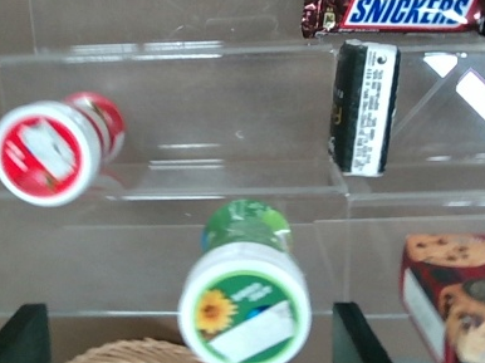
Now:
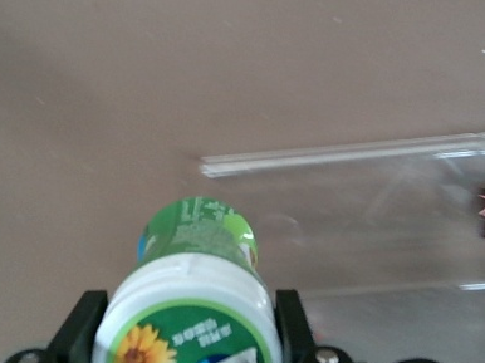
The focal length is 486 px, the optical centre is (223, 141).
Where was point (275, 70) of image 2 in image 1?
out of view
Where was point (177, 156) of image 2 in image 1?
out of view
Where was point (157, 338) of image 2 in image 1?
moved
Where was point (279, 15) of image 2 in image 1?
out of view
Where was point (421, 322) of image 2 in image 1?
[257, 145]
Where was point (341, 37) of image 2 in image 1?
out of view
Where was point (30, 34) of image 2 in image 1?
out of view
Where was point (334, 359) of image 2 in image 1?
on the gripper
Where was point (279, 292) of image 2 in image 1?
on the gripper
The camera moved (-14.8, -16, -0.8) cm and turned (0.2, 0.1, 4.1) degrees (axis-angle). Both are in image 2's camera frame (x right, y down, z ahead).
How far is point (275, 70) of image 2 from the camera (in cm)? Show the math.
In image 1: out of view, so can't triangulate
Depth ≈ 39.3 cm
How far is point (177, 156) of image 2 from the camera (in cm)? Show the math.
In image 1: out of view, so can't triangulate
Depth ≈ 41.0 cm
